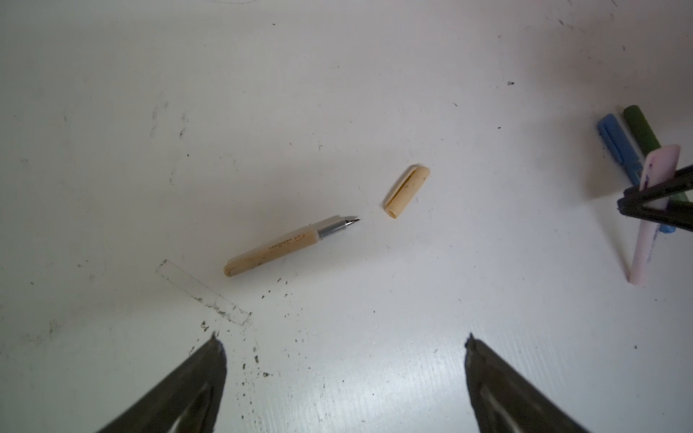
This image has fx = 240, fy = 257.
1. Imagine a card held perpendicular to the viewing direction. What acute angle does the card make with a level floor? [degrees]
13
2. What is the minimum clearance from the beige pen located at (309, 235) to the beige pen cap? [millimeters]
29
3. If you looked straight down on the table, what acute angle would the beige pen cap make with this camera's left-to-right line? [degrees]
48
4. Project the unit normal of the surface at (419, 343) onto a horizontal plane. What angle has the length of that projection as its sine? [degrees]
0
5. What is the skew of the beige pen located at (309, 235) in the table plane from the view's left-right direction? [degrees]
21
